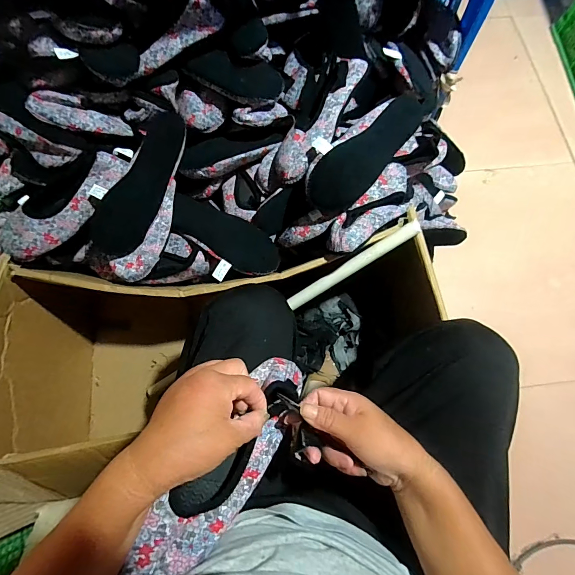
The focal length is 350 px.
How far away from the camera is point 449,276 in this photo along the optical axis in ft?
3.236

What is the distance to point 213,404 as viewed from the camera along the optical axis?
0.292 metres

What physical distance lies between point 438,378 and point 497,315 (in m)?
0.608

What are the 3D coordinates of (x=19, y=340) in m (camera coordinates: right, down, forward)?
(-0.474, 0.094, 0.618)

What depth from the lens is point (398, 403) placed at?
17.65 inches

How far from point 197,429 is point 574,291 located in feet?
3.505

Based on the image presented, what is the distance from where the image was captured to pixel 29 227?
0.596 m

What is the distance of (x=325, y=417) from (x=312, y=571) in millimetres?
137

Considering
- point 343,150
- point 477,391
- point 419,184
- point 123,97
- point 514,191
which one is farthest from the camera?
point 514,191

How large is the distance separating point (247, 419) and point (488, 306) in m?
0.833

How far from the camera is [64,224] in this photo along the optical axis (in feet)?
2.006

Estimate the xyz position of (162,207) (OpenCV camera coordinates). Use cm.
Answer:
(-22.2, -14.2, 62.2)

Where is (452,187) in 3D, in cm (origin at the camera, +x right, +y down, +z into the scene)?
(40.9, -24.8, 86.4)

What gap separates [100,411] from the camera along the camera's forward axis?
2.565 feet

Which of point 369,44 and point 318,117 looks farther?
point 369,44

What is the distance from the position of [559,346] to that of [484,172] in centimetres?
53.8

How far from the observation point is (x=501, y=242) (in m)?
0.983

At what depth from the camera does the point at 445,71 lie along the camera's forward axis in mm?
735

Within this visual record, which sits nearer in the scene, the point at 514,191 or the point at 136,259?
the point at 136,259

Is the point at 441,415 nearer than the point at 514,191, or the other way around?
the point at 441,415

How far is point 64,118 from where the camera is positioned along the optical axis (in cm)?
60.8

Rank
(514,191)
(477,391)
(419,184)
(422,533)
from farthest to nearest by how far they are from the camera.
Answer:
1. (514,191)
2. (419,184)
3. (477,391)
4. (422,533)

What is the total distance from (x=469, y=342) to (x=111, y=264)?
56.8cm
